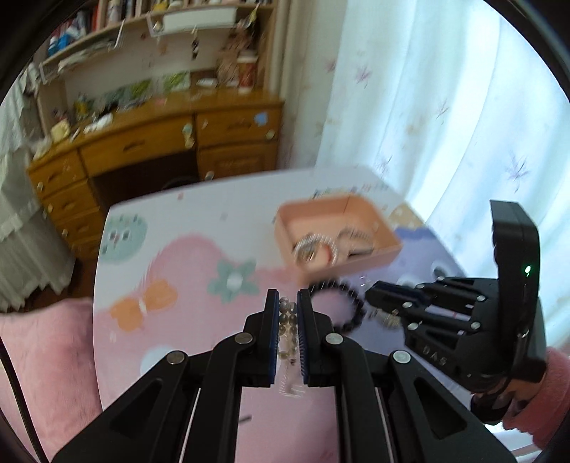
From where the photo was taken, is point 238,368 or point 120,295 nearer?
point 238,368

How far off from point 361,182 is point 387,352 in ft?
1.303

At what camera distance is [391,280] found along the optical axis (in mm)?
324

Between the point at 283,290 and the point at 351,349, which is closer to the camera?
the point at 351,349

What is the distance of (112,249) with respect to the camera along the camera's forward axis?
0.299 meters

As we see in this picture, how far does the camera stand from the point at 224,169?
2.861 feet

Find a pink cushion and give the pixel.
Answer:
(43, 356)

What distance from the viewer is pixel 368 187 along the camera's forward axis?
493 mm

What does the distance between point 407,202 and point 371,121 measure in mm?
240

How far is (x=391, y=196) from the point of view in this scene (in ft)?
1.589

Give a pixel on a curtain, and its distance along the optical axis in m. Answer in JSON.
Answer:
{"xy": [445, 107], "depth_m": 0.313}

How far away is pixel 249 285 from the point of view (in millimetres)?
296

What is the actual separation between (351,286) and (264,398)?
199mm

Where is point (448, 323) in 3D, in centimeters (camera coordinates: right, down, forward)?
(11.6, 5.7, 11.4)

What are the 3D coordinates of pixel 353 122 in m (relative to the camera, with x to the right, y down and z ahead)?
(0.192, -0.327, 0.515)

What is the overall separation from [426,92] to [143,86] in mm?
1301

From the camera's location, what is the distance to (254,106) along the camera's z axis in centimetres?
70.7

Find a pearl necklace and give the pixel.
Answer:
[287, 322]

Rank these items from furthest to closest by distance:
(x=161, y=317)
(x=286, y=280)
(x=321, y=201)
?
(x=321, y=201), (x=286, y=280), (x=161, y=317)

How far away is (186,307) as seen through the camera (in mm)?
262
